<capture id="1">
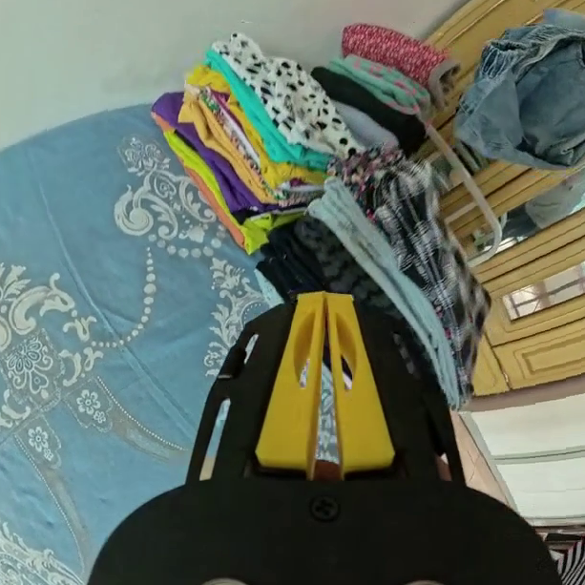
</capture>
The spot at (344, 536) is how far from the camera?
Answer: Close to 0.039 m.
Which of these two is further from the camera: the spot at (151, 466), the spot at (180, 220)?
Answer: The spot at (180, 220) is the farther one.
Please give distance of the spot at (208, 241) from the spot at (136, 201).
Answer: About 0.240 m, straight-line.
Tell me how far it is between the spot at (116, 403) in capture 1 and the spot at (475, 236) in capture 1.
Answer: About 0.791 m.
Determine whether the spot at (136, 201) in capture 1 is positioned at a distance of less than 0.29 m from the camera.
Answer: No
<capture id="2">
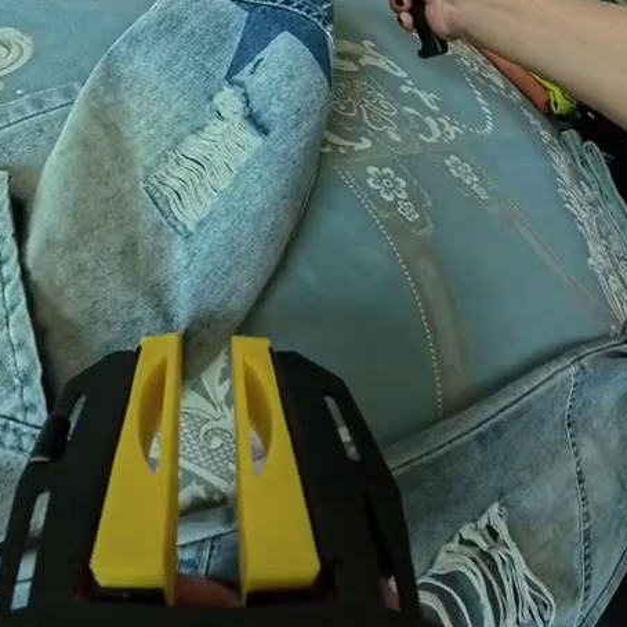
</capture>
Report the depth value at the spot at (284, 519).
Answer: It's about 0.069 m away.
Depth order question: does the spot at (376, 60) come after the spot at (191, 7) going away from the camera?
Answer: Yes
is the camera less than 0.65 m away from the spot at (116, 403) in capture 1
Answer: Yes
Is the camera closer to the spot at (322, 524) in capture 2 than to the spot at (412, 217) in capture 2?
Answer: Yes
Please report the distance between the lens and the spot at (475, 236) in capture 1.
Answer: It's roughly 0.433 m from the lens.
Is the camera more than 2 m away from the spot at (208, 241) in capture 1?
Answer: No
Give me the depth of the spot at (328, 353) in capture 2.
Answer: I'd estimate 0.236 m.
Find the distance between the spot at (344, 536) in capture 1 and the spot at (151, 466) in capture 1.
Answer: Roughly 0.578 m.
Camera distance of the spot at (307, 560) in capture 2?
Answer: It's 0.063 m away.
